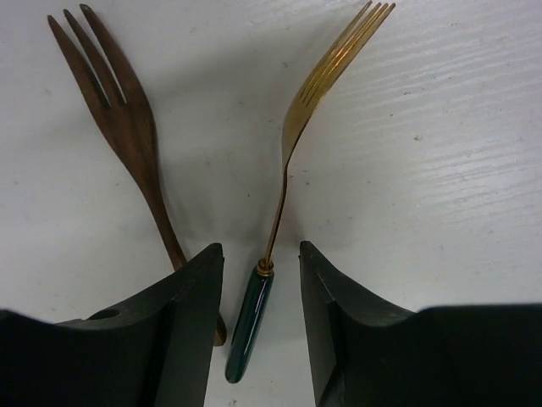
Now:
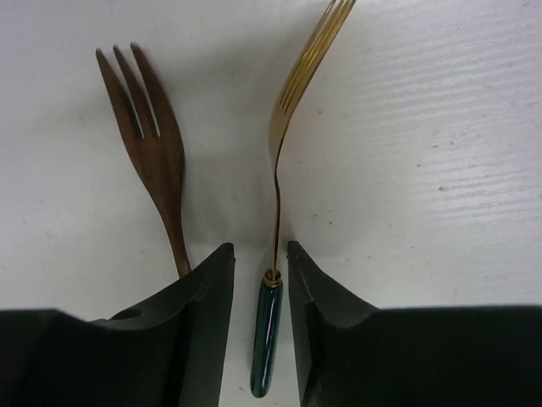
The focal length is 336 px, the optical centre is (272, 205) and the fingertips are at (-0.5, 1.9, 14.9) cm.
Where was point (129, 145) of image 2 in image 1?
[97, 116]
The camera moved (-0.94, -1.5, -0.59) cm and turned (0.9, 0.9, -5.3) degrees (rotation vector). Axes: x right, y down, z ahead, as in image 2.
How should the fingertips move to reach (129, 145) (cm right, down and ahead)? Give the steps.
Same point in image 1: (97, 116)
Lens distortion: small
Corrected for the turn = (97, 116) rotated by (-0.9, -0.9, 5.3) degrees = (100, 105)
Disparity in y = 105 − 145 = -40 px
Pixels from centre = 105 − 205 = -100 px
Depth = (focal length × move down − pixels from centre × move ahead) ÷ disparity = (336 × (-1.5) − (-100) × (-0.59)) ÷ (-40) = (-504 − 59) ÷ (-40) = -563 ÷ (-40) = 14.1 cm
Right of the camera = (x − centre x) × depth ÷ focal length = (129 − 272) × 14.1 ÷ 336 = -6.0 cm
Down from the camera = (y − centre y) × depth ÷ focal length = (145 − 205) × 14.1 ÷ 336 = -2.5 cm
From the fingertips = (right, down, depth) − fingertips = (-6.0, -2.5, 14.1) − (-0.5, 1.9, 14.9) = (-5.5, -4.4, -0.8) cm
Between the fingers? no
